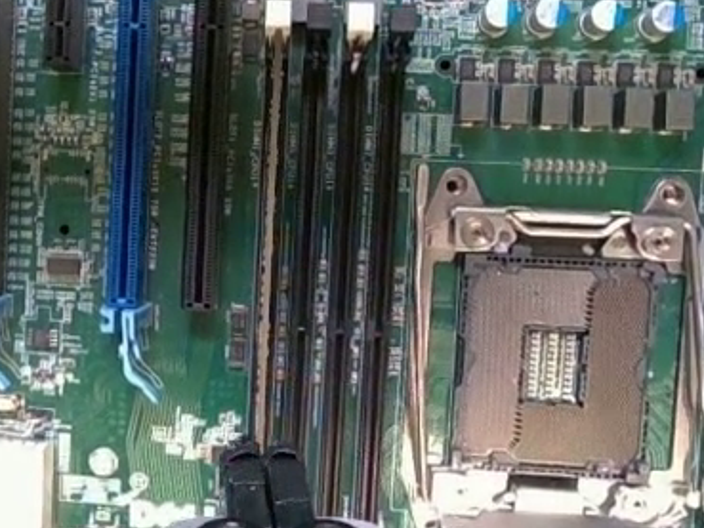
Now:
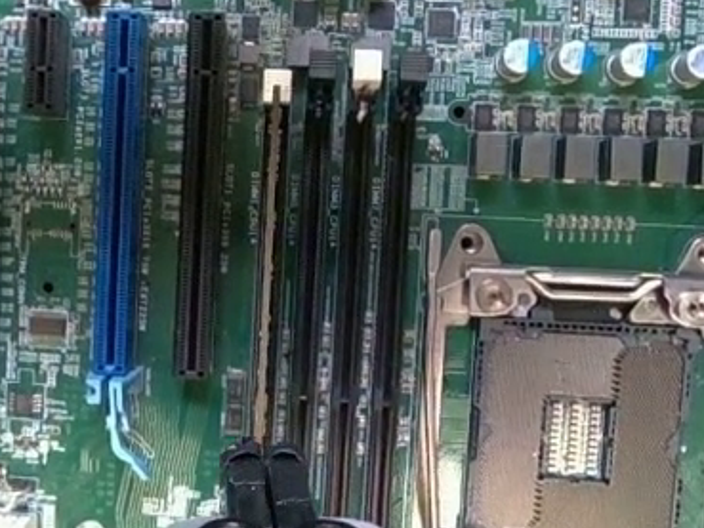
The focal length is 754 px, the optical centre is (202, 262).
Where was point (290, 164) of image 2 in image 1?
[289, 113]
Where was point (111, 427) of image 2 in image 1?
[123, 355]
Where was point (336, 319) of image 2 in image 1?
[332, 257]
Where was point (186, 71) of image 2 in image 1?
[193, 27]
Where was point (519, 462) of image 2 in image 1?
[501, 387]
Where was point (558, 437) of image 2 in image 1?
[536, 364]
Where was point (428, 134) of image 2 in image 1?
[416, 85]
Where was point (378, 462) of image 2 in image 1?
[371, 390]
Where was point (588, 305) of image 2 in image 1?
[563, 242]
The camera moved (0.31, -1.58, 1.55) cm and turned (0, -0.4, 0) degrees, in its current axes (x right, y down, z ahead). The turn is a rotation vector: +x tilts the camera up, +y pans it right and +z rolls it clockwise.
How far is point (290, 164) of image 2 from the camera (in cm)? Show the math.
Match in image 1: (289, 113)
Lens distortion: small
Corrected for the turn = (289, 113) rotated by (0, 0.4, 0) degrees = (294, 113)
Shift in y = 113 − 164 = -51 px
Pixels from centre = 113 − 262 = -149 px
Depth = (focal length × move down − pixels from centre × move ahead) ÷ shift = (754 × (-1.58) − (-149) × 1.55) ÷ (-51) = (-1191.32 − (-230.95)) ÷ (-51) = -960.37 ÷ (-51) = 18.8 cm
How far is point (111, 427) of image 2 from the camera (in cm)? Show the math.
Match in image 1: (123, 355)
Lens distortion: small
Corrected for the turn = (123, 355) rotated by (0, 0.4, 0) degrees = (128, 355)
Shift in y = 355 − 427 = -72 px
Pixels from centre = 355 − 262 = 93 px
Depth = (focal length × move down − pixels from centre × move ahead) ÷ shift = (754 × (-1.58) − 93 × 1.55) ÷ (-72) = (-1191.32 − 144.15) ÷ (-72) = -1335.47 ÷ (-72) = 18.5 cm
